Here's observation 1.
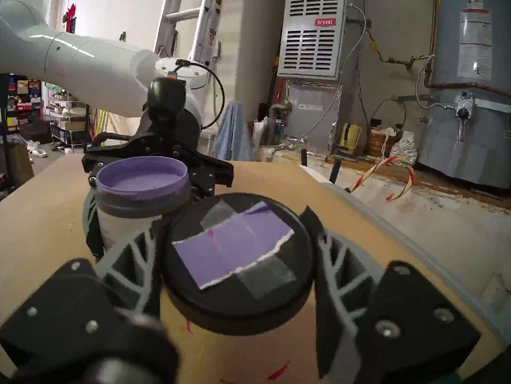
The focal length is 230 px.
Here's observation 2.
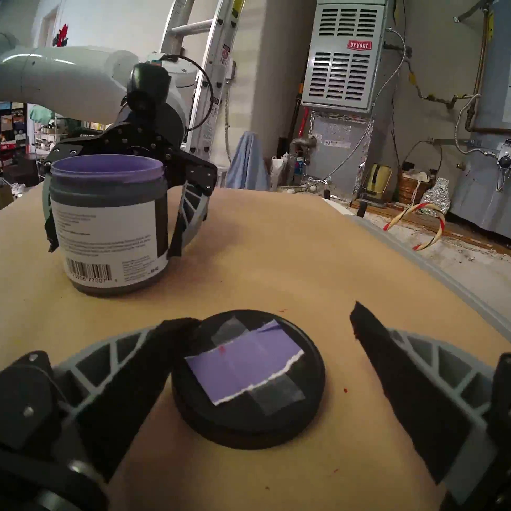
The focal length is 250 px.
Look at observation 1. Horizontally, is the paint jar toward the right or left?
left
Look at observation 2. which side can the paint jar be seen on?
left
